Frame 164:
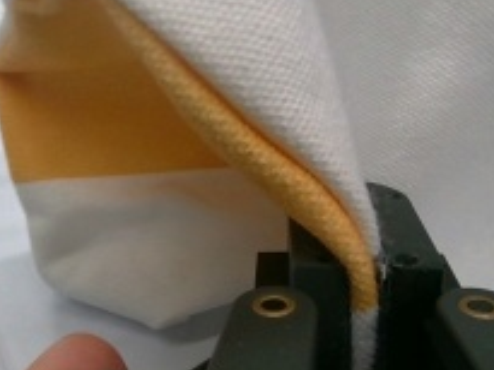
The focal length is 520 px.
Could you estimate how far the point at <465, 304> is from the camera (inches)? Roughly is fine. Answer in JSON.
{"result_in": 3}

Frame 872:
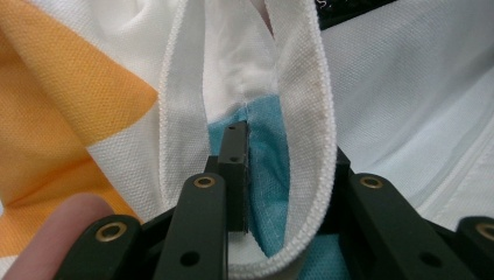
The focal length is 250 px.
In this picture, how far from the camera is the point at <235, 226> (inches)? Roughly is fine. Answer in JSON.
{"result_in": 3}

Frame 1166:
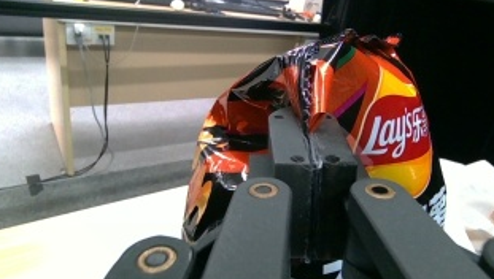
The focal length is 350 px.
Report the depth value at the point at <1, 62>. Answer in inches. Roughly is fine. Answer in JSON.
{"result_in": 103}

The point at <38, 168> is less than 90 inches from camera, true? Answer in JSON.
{"result": true}

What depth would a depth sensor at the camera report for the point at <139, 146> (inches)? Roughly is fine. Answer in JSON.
{"result_in": 75}

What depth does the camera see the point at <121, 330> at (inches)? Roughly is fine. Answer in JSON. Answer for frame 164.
{"result_in": 6}

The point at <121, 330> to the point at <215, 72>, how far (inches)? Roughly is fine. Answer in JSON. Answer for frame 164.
{"result_in": 5}

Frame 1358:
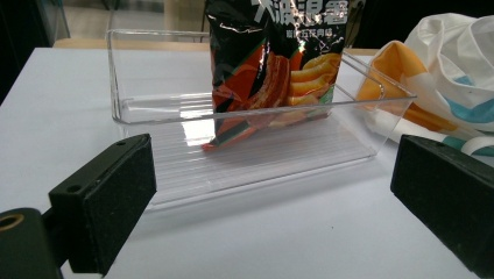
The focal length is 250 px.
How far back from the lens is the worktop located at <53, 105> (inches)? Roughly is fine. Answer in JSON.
{"result_in": 10}

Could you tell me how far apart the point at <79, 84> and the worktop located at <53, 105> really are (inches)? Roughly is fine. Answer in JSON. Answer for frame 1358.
{"result_in": 2}

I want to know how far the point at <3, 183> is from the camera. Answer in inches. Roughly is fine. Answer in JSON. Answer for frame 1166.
{"result_in": 58}

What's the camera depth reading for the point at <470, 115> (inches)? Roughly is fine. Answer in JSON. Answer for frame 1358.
{"result_in": 11}

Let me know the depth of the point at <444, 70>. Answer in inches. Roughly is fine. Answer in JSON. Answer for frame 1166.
{"result_in": 51}

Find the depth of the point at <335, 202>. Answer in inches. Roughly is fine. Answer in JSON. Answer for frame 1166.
{"result_in": 3}

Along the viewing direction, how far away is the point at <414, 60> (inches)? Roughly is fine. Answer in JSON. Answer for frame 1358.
{"result_in": 12}

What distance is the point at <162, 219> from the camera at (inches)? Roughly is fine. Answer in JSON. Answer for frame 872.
{"result_in": 3}

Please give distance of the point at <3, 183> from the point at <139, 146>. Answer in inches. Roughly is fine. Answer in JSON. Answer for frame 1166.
{"result_in": 24}

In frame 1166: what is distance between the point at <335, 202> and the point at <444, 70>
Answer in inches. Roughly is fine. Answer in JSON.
{"result_in": 57}

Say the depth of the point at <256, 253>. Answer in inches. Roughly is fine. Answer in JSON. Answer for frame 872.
{"result_in": 3}

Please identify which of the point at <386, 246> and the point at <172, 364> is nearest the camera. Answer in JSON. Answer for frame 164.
{"result": "point at <386, 246>"}

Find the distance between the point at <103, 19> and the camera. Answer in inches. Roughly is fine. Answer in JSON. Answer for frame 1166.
{"result_in": 39}

